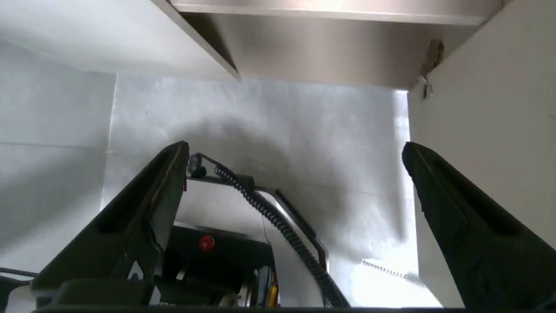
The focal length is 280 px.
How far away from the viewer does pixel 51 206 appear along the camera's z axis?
0.75 meters

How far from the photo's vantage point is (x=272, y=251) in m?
0.53

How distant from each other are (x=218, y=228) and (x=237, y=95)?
40.1cm

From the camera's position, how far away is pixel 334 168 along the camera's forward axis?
0.76 metres

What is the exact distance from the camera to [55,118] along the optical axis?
0.71 meters

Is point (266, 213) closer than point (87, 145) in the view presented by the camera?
Yes

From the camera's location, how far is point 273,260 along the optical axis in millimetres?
534

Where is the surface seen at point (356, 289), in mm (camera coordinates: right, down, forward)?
(213, 356, 750)

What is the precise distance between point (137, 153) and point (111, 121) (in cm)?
13.7

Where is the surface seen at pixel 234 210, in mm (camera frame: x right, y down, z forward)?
(-80, 107, 546)

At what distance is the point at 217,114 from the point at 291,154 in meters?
0.24

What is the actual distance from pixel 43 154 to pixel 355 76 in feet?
2.58

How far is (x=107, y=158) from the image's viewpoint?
35.00 inches

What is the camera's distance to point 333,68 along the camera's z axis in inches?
25.67

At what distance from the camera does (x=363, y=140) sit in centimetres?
74.5

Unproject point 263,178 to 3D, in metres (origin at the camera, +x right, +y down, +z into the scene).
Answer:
(-0.036, 0.065, 0.792)

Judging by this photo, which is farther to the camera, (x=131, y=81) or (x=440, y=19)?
(x=131, y=81)

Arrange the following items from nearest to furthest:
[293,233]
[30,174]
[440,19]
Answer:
[440,19]
[293,233]
[30,174]

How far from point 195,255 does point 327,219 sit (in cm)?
35.3

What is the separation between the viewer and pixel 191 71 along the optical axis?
0.65 metres

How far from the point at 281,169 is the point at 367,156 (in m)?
0.23

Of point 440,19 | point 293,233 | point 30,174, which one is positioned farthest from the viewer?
point 30,174

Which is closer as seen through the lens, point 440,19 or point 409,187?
point 440,19
